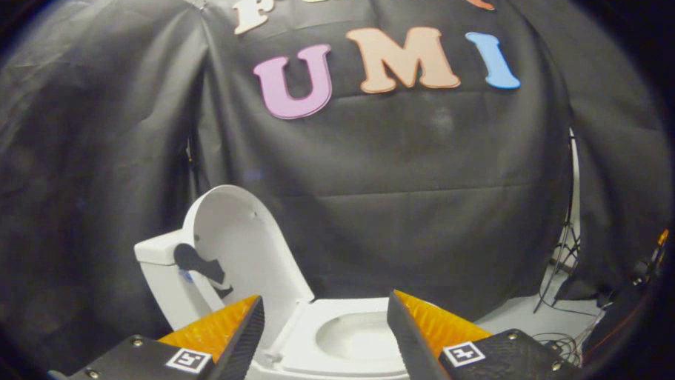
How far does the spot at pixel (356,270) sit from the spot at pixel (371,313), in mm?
It comes to 329 mm.
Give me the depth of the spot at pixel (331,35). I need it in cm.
73.7 cm.
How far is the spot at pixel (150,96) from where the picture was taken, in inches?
The depth is 23.8 in.
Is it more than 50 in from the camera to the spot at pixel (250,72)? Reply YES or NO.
NO
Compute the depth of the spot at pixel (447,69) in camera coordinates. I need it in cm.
About 65.3 cm from the camera.
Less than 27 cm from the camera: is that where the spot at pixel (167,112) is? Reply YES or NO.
NO
